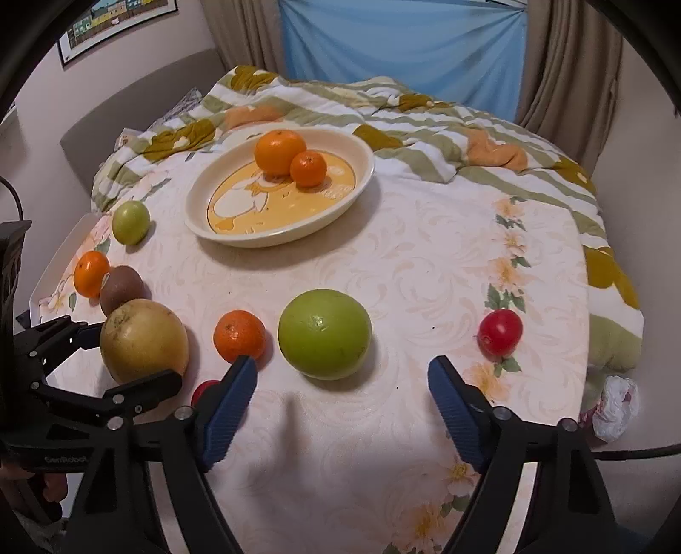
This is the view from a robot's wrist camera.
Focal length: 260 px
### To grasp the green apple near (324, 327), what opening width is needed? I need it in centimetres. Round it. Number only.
5

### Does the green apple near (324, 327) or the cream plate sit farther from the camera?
cream plate

